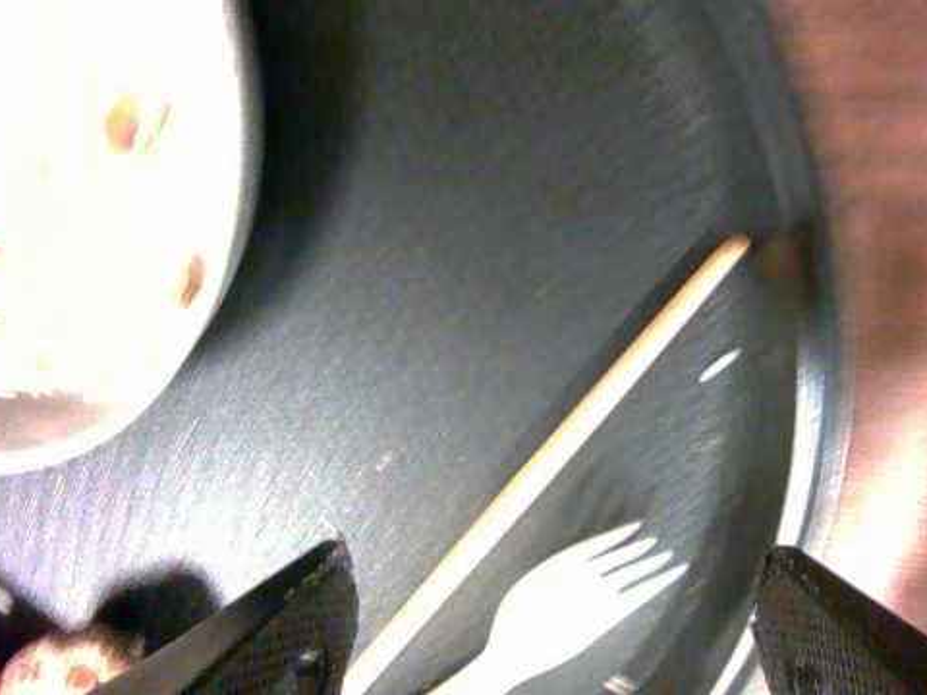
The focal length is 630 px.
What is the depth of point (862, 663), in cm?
6.5
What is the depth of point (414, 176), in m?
0.15
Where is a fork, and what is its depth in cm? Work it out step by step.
Position in the image: (562, 599)
Endpoints: (519, 579), (576, 654)
Apparent span = sqrt((576 - 519)^2 + (654 - 579)^2) = 94 px
True span ≈ 2.7 cm
Depth = focal length * true span / apparent span = 630 * 2.7 / 94 = 18.1 cm
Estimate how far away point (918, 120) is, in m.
0.13
